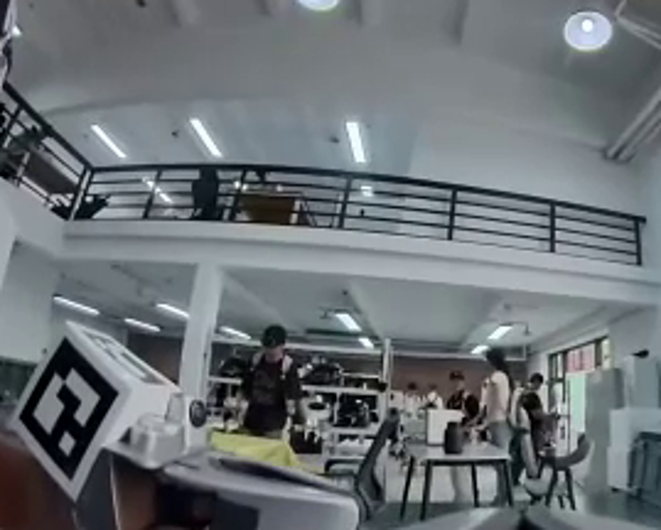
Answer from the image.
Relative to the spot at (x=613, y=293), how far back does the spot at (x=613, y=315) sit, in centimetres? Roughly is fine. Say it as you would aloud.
eighty-eight centimetres
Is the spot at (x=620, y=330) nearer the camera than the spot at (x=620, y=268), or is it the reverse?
the spot at (x=620, y=268)
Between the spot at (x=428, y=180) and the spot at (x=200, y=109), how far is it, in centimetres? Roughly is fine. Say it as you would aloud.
five hundred thirty-eight centimetres
